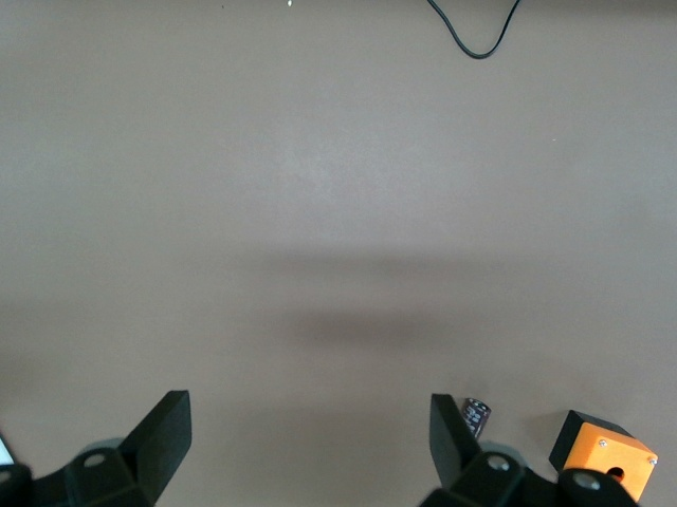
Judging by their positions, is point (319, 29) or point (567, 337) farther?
point (567, 337)

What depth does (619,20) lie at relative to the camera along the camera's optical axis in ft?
1.50

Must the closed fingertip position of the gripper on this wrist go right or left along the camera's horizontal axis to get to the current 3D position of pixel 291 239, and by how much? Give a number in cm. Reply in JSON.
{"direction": "left", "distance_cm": 5.0}

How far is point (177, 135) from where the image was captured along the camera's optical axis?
0.49 meters

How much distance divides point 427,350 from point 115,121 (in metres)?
0.47

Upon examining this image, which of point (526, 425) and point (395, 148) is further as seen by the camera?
point (526, 425)

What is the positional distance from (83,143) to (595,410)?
2.364 feet

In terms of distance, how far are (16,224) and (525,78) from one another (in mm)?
647

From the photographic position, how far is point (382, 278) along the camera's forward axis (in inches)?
19.80

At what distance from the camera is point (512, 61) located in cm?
46.6

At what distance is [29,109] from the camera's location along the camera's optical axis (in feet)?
1.63

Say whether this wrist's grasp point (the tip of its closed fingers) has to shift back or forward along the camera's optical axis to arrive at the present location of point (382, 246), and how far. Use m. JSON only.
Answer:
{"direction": "forward", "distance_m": 0.334}

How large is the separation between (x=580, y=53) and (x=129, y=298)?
0.62 metres

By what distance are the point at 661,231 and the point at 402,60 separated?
1.207 ft

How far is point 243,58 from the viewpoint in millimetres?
478

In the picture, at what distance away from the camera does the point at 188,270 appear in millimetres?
512

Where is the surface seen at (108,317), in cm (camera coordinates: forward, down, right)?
(52.5, 8.1, -30.0)

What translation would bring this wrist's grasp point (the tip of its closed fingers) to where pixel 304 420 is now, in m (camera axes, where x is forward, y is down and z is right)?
(0.367, 0.156, -0.037)

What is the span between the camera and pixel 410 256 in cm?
49.8

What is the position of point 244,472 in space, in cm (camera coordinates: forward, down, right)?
(54.3, 29.1, -12.9)

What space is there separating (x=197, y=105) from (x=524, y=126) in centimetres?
38.6

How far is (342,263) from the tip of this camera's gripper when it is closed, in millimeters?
343

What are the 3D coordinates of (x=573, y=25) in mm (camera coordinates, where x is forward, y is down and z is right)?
(459, -260, 263)

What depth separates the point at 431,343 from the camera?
1.676 feet

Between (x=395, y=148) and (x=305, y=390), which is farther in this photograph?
(x=305, y=390)
